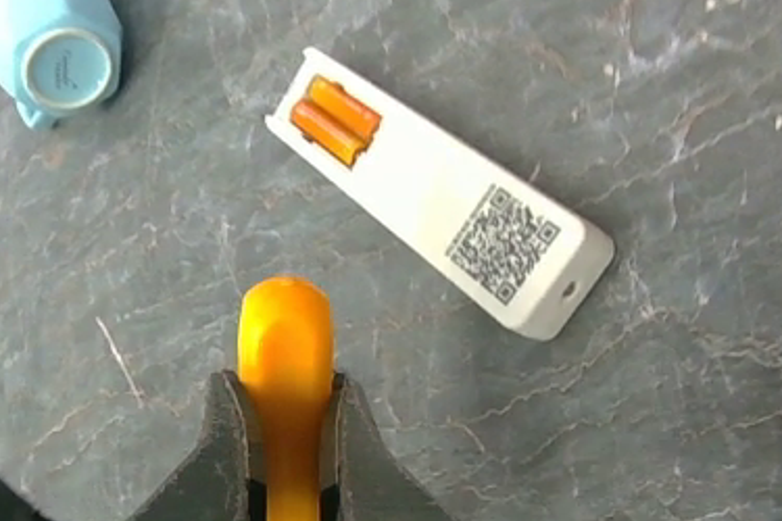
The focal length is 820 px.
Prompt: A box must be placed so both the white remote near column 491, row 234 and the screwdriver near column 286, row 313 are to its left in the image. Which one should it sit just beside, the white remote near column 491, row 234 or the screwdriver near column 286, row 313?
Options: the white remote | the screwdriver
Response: the white remote

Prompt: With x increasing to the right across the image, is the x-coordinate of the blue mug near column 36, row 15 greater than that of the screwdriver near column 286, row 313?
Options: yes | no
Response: no

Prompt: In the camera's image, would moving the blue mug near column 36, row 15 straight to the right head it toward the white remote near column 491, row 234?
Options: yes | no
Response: yes

